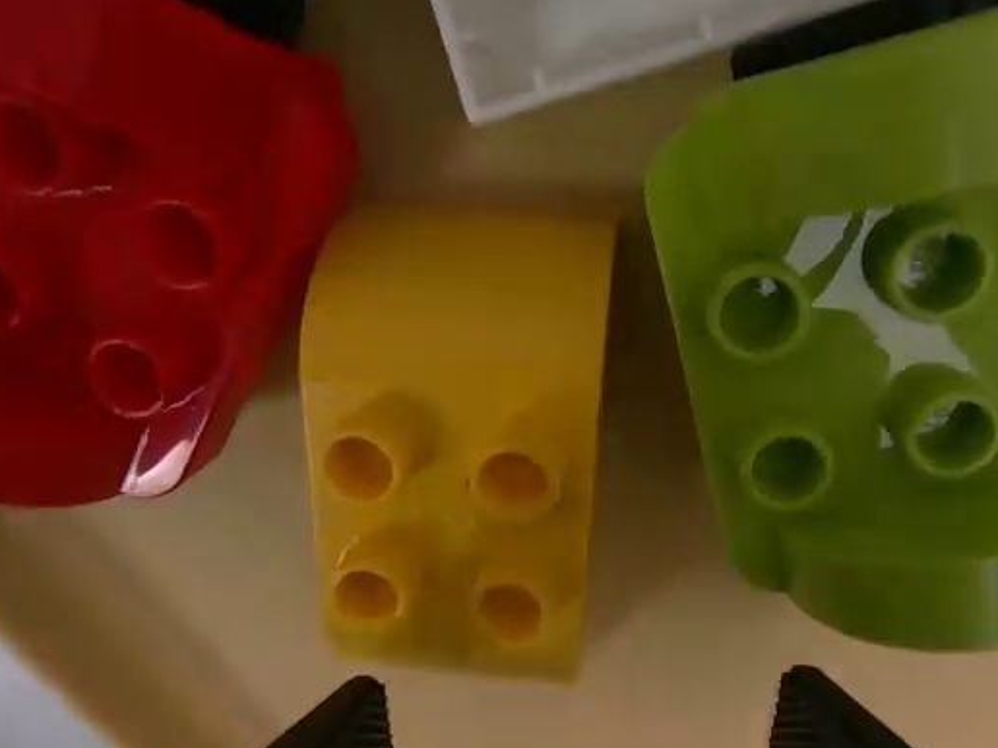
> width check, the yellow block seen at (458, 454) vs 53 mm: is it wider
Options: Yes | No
No
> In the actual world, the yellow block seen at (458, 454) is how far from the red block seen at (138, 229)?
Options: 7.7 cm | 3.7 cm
3.7 cm
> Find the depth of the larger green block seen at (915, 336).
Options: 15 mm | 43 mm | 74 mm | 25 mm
74 mm
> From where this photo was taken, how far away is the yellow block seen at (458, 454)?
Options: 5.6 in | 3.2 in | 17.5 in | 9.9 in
3.2 in
